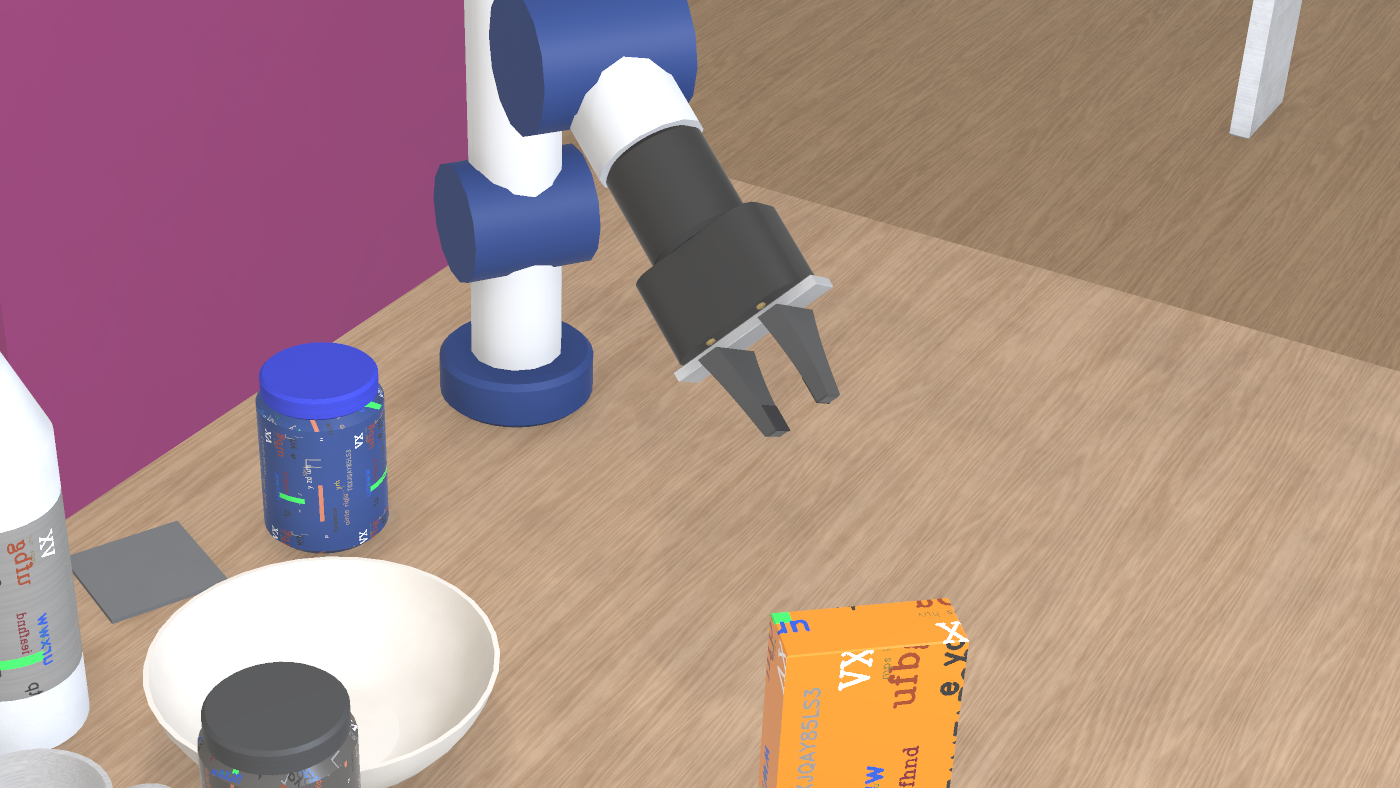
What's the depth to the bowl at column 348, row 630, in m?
1.30
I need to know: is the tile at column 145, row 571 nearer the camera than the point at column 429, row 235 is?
Yes
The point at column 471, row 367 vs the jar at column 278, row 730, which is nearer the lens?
jar at column 278, row 730
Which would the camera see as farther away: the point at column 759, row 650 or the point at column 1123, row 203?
point at column 1123, row 203
